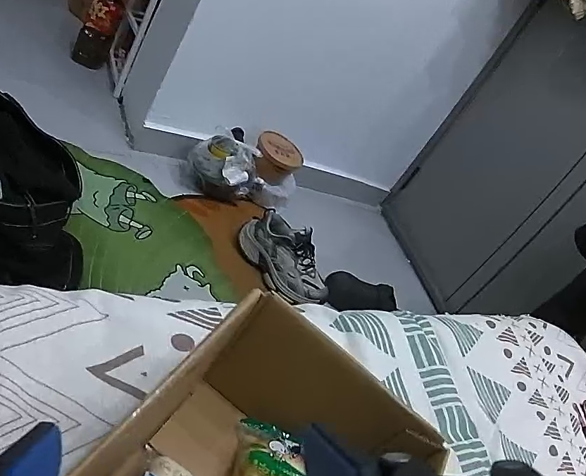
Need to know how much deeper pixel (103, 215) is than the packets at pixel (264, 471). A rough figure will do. With the packets at pixel (264, 471) set to zero depth, pixel (103, 215) sits at 0.78 m.
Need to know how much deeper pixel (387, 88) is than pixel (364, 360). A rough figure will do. With pixel (364, 360) set to zero depth, pixel (387, 88) sits at 1.03 m.
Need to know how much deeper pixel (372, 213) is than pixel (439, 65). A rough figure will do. With pixel (439, 65) set to zero depth, pixel (372, 213) sits at 0.30 m.
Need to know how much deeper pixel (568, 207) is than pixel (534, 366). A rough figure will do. With pixel (534, 366) set to zero depth, pixel (568, 207) sits at 0.66 m.
